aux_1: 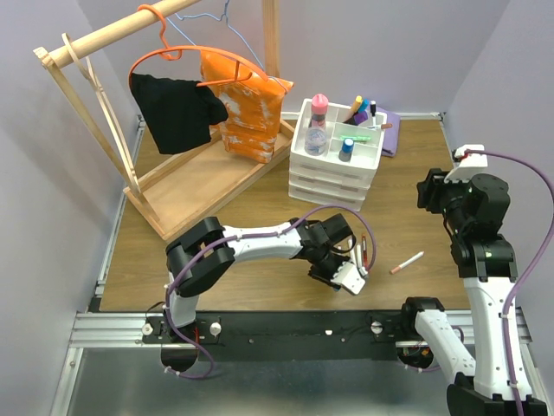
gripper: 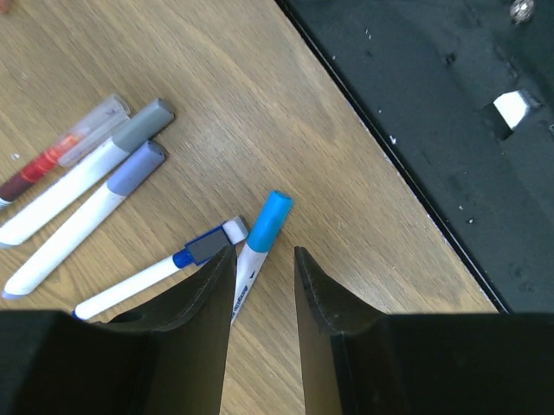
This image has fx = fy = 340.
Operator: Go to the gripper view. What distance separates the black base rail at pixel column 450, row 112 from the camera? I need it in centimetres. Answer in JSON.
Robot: {"result_cm": 15.9}
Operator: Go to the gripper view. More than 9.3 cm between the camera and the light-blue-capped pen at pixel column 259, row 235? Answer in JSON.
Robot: {"result": true}
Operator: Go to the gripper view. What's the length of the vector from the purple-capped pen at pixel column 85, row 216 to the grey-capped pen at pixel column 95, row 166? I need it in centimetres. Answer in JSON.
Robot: {"result_cm": 2.8}
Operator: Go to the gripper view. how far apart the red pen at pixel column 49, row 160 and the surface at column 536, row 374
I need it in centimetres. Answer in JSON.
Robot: {"result_cm": 20.3}
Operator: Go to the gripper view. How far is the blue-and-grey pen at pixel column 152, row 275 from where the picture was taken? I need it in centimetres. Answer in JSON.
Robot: {"result_cm": 17.9}
